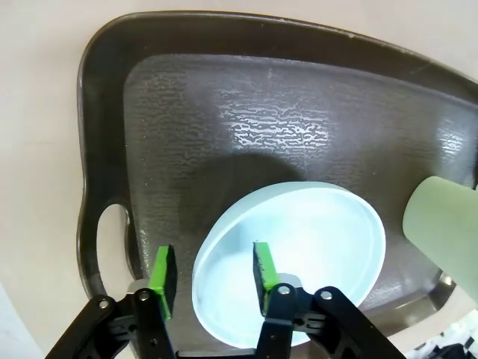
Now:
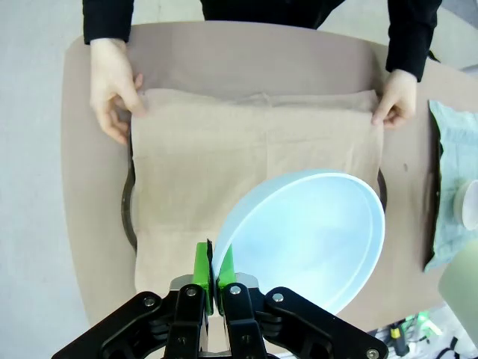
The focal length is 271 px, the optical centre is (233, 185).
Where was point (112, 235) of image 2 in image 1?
[73, 290]
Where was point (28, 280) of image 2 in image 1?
out of view
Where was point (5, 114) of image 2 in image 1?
out of view
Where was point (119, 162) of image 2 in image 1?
[66, 147]
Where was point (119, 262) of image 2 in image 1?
hidden
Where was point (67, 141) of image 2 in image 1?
out of view
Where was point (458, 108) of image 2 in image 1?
out of view
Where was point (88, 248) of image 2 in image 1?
[37, 304]
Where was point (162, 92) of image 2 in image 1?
out of view
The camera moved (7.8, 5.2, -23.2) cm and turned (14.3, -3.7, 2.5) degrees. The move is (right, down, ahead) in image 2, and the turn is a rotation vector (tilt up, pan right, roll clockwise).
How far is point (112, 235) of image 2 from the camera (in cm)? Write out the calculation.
In image 1: (73, 290)
Lens distortion: too large to triangulate
Depth by eye ≈ 39.3 cm
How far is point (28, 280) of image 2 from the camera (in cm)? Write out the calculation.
In image 1: out of view, so can't triangulate
Depth by eye ≈ 114.9 cm
